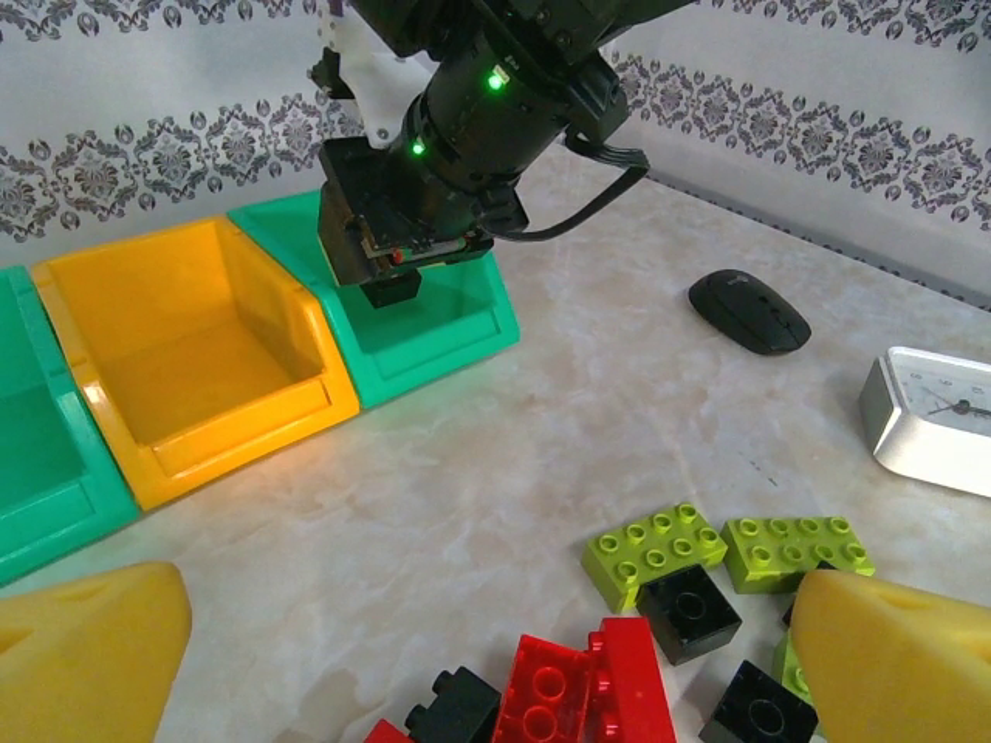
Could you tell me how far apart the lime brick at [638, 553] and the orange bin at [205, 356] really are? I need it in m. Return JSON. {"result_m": 0.310}
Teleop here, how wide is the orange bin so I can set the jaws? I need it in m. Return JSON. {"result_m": 0.119}
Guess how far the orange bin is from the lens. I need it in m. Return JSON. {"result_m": 0.417}
